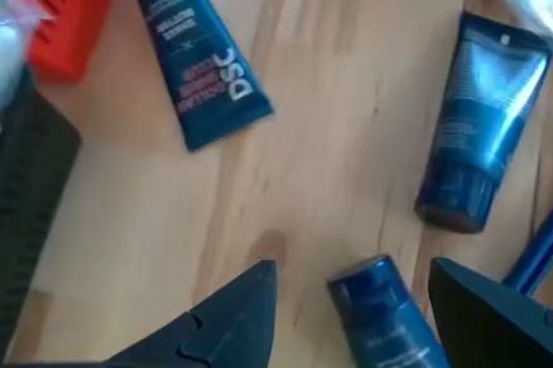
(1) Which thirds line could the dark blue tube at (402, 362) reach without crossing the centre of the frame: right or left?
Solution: right
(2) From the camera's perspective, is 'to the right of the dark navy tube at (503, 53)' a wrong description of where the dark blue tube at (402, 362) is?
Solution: yes
